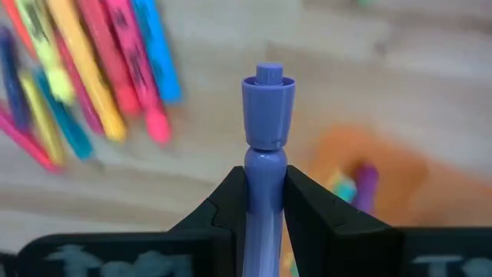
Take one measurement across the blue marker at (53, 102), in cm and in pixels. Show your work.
True span ≈ 8.6 cm
Opposite edges: (33, 71), (89, 157)
Apparent span = √((89 - 33)² + (157 - 71)²) = 103 px
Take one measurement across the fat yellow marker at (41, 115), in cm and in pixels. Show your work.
True span ≈ 8.7 cm
Opposite edges: (25, 71), (59, 165)
Apparent span = √((59 - 25)² + (165 - 71)²) = 100 px
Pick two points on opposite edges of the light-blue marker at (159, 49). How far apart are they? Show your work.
True span ≈ 1.8 cm
Opposite edges: (146, 53), (168, 47)
Apparent span = √((168 - 146)² + (53 - 47)²) = 23 px
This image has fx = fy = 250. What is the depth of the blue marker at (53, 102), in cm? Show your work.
Distance = focal length × true span / apparent span = 250 × 8.6 / 103 = 20.9 cm
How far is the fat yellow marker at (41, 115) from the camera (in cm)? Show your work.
Distance = focal length × true span / apparent span = 250 × 8.7 / 100 = 21.8 cm
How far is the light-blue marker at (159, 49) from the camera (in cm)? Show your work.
Distance = focal length × true span / apparent span = 250 × 1.8 / 23 = 19.6 cm
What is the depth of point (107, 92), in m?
0.21
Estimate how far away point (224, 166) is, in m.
0.24
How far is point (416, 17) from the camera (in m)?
0.19
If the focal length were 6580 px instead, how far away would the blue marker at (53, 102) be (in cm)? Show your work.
Distance = focal length × true span / apparent span = 6580 × 8.6 / 103 = 549.4 cm
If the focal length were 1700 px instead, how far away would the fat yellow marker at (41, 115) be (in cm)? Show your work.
Distance = focal length × true span / apparent span = 1700 × 8.7 / 100 = 147.9 cm
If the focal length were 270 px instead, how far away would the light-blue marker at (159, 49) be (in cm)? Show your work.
Distance = focal length × true span / apparent span = 270 × 1.8 / 23 = 21.1 cm
